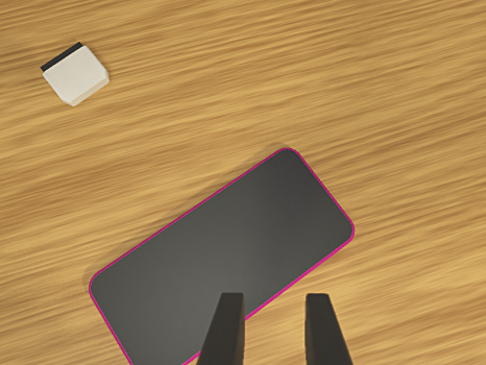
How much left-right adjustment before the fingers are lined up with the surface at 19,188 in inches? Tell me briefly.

Looks like 6.8 in left.

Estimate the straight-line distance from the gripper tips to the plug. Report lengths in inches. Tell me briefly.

Around 10.3 in, I'd say.

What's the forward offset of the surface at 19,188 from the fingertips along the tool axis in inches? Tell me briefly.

6.9 in forward.

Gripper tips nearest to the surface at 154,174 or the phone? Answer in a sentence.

It's the phone.

